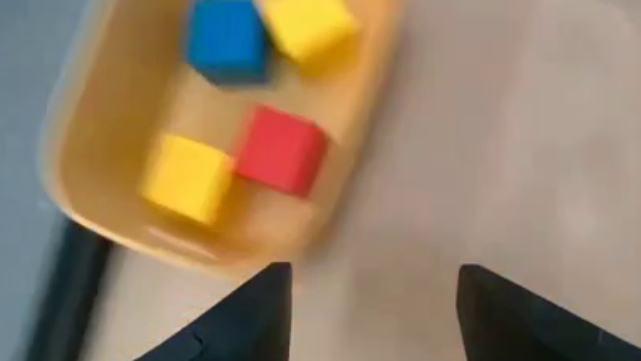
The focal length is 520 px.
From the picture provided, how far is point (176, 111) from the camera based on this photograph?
24.3cm

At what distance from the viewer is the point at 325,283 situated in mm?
223

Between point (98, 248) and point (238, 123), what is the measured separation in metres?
0.08

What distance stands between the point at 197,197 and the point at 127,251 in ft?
0.20

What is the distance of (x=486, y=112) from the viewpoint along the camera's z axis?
22.2cm

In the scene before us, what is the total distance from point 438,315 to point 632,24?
14.7 cm

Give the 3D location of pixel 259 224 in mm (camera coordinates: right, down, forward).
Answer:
(-27, 20, 229)

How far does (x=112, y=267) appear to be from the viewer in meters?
0.24

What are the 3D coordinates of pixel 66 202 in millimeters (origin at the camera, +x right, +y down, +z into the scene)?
(-89, 8, 183)

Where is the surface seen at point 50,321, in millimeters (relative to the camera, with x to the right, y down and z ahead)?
(-119, 63, 228)

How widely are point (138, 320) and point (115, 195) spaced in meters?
0.06

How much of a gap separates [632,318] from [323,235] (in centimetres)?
12.8

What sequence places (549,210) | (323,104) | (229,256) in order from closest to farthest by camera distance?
(229,256), (549,210), (323,104)

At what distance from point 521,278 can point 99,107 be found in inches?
7.16

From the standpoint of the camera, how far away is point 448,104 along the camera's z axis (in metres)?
0.23

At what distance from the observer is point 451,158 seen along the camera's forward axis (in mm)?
222

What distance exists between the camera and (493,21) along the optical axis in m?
0.23

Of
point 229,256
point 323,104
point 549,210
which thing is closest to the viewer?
point 229,256

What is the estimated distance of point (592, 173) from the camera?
0.687 ft

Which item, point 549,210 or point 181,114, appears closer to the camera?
point 549,210

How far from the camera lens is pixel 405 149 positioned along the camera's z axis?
0.23 metres

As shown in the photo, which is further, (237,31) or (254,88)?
(254,88)
